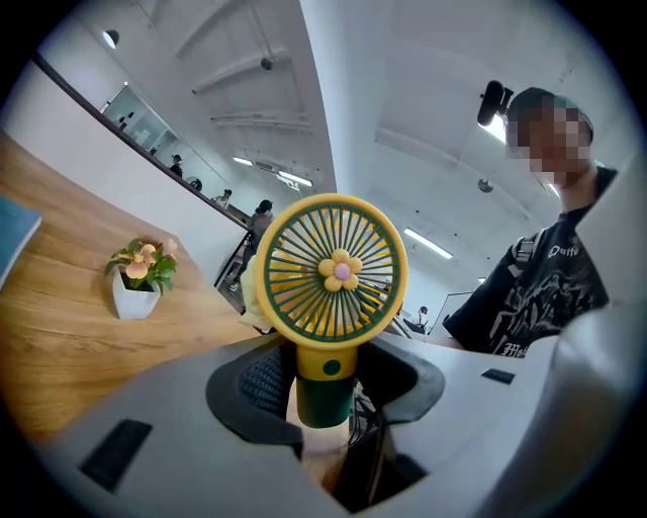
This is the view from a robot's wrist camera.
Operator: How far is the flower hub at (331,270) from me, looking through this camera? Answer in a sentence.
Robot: The camera is 8 cm from the flower hub at (331,270).
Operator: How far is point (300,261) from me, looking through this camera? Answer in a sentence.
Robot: The camera is 8 cm from point (300,261).
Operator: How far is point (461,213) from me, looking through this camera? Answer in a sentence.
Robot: The camera is 224 cm from point (461,213).
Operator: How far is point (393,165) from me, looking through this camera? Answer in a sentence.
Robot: The camera is 241 cm from point (393,165).
